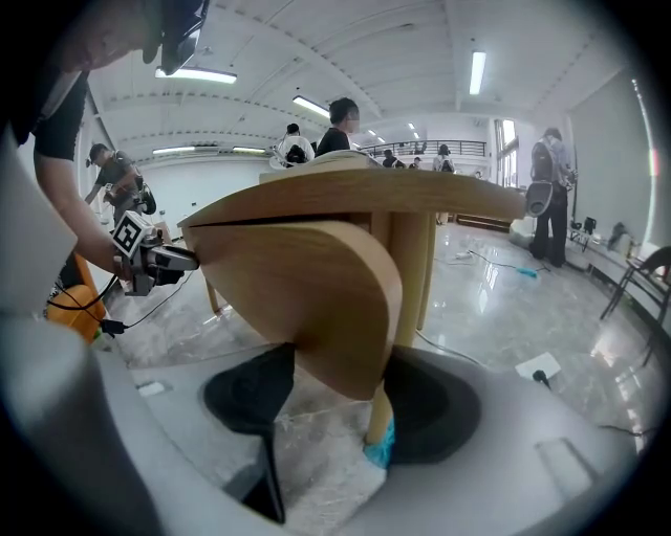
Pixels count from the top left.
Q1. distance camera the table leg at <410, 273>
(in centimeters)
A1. Approx. 11.2 cm

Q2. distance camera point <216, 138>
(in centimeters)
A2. Approx. 319.3 cm

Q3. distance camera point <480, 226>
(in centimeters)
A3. Approx. 260.6 cm

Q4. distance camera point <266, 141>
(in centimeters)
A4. Approx. 418.0 cm

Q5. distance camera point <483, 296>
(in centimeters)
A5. Approx. 65.3 cm

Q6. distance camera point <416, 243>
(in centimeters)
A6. Approx. 10.4 cm

